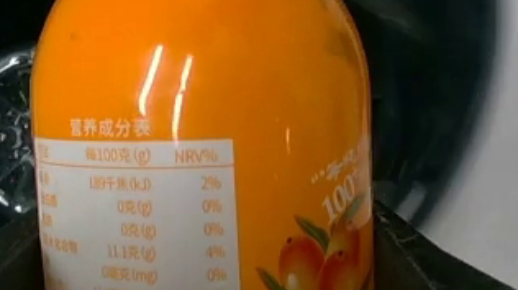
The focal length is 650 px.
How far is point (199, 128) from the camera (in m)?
0.096
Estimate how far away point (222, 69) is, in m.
0.097
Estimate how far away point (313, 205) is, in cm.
10.1
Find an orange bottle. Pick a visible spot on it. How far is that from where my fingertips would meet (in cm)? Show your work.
Where the fingertips would meet: at (218, 213), depth ≈ 14.9 cm
Orange bottle: at (200, 100), depth ≈ 9.6 cm
Forward = object depth - fingertip depth = 9.6 - 14.9 = -5.3 cm
Right of the fingertips ≈ -0.1 cm
Down from the fingertips ≈ -2.3 cm
Straight-line distance = √(forward² + right² + down²) = √((-5.3)² + (-0.1)² + (-2.3)²) = 5.8 cm
